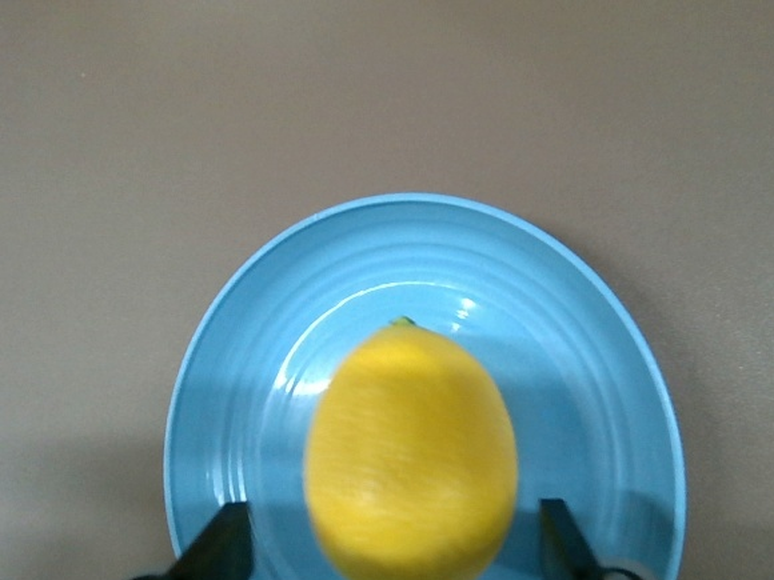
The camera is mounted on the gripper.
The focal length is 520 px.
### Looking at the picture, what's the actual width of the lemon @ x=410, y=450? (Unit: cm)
6.7 cm, roughly.

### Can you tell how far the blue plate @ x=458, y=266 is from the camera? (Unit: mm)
Roughly 188 mm.

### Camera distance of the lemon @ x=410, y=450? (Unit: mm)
Looks like 138 mm.

